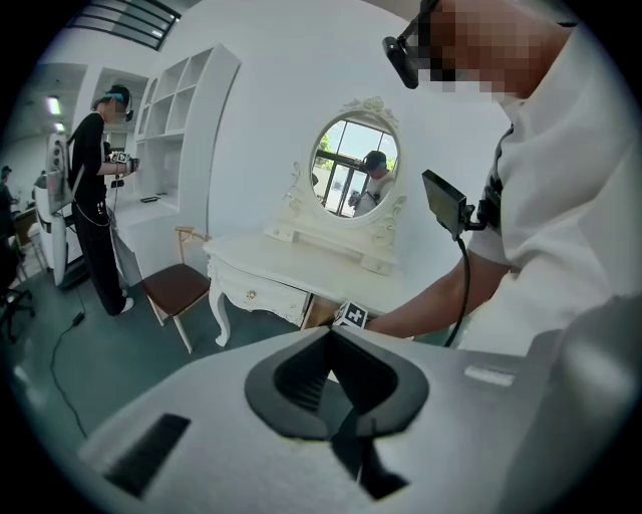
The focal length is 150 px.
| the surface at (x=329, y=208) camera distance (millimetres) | 817 |
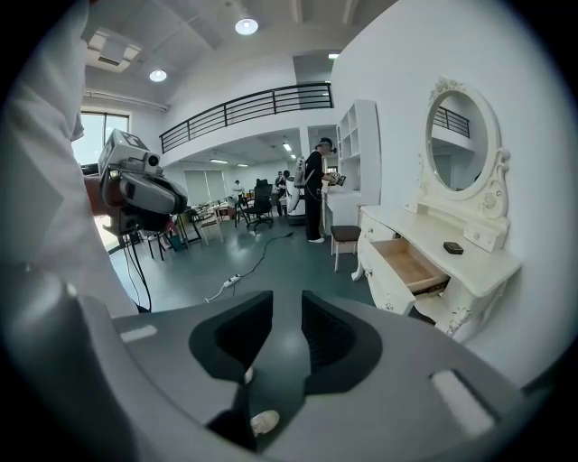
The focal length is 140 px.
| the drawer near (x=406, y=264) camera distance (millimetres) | 522 |
